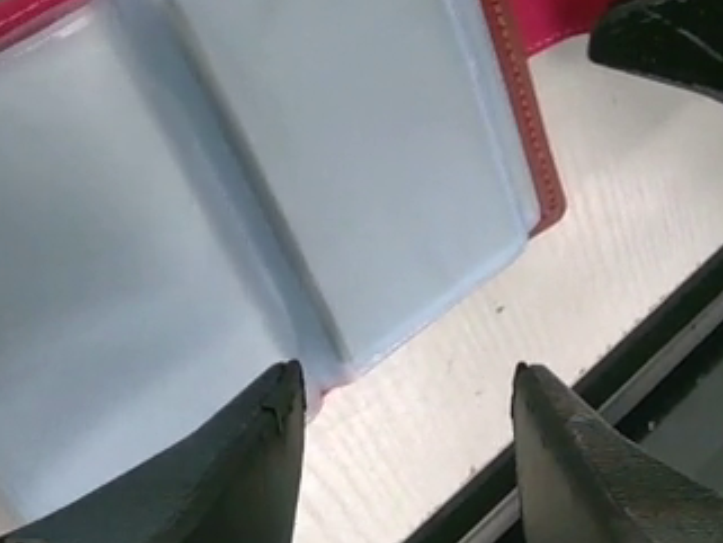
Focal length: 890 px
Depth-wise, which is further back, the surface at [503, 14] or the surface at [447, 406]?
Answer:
the surface at [447, 406]
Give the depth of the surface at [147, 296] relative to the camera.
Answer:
163 millimeters
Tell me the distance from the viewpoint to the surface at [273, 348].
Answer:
182 millimeters
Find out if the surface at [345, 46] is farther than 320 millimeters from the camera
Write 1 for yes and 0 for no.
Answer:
0
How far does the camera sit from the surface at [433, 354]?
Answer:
222 millimeters
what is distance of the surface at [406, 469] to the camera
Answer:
229 millimeters
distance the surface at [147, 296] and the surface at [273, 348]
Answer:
30 millimeters
